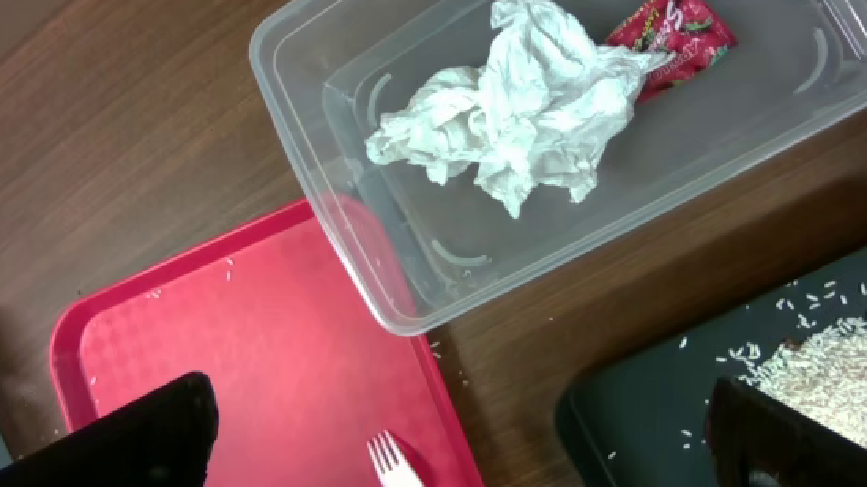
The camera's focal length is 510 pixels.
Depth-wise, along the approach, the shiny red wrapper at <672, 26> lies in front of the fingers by 25.5 centimetres.
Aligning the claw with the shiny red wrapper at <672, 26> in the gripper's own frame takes 12.6 centimetres right and 4.5 centimetres up.
